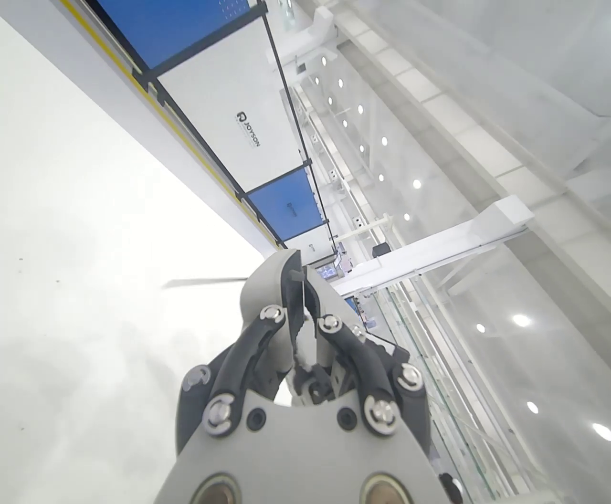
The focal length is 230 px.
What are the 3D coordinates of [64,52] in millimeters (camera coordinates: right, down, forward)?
(-1173, -1044, 990)

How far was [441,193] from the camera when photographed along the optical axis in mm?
4187

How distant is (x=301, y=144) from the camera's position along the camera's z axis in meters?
2.151

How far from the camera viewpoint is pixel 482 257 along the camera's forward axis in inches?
153.03

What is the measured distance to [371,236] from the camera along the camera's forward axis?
5868 millimetres

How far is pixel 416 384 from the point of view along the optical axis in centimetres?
7.0

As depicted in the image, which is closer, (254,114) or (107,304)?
(107,304)

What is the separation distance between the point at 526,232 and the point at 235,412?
13.782 feet

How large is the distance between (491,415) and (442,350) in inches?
57.59

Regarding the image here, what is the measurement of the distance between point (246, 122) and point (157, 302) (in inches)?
79.19

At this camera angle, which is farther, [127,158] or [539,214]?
[539,214]

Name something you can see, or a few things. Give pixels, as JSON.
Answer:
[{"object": "zip tie", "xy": [297, 276]}]

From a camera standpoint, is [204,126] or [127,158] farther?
[204,126]

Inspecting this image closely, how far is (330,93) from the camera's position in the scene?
627.5cm

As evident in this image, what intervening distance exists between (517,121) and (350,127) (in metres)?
4.218

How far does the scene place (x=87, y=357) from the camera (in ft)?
0.629

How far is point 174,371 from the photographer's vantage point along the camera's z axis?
0.271 meters

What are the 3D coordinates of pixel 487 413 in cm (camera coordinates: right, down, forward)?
(389.5, 312.3, 443.9)
